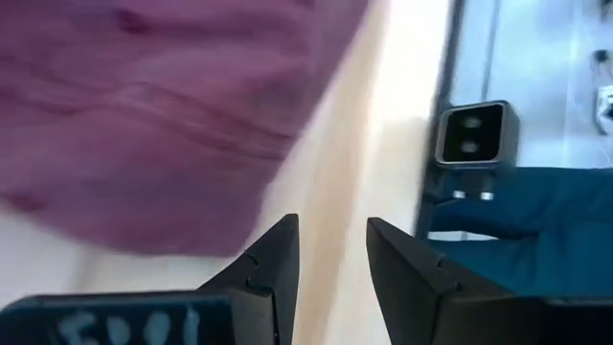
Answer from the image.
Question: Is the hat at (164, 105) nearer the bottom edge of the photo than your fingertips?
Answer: No.

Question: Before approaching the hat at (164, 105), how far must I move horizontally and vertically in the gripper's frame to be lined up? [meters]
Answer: 0.067 meters left; 0.040 meters up.

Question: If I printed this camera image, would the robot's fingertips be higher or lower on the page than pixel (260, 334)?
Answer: Higher.

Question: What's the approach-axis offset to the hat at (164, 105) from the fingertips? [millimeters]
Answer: About 27 millimeters.

